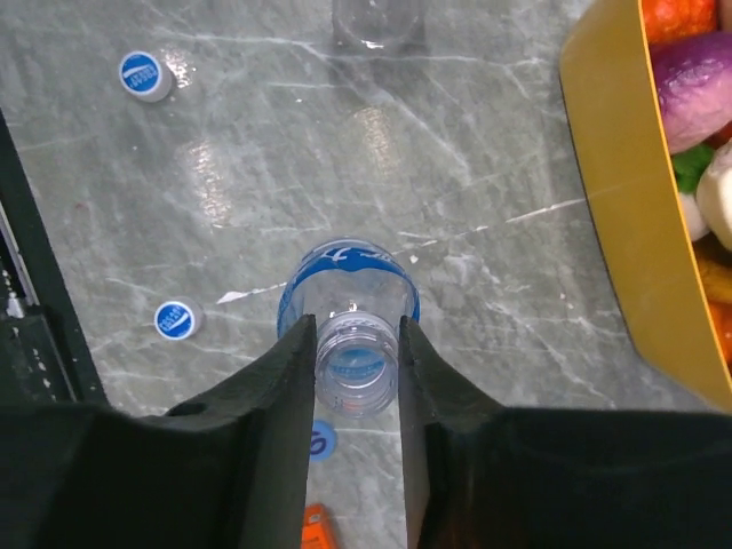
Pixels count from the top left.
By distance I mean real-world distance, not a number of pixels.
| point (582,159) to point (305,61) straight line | 8.3 in |
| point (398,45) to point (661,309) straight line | 9.9 in |
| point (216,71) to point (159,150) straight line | 2.8 in |
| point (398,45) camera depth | 12.7 in |
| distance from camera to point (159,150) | 12.7 in |
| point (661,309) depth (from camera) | 11.1 in |
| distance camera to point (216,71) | 12.5 in |
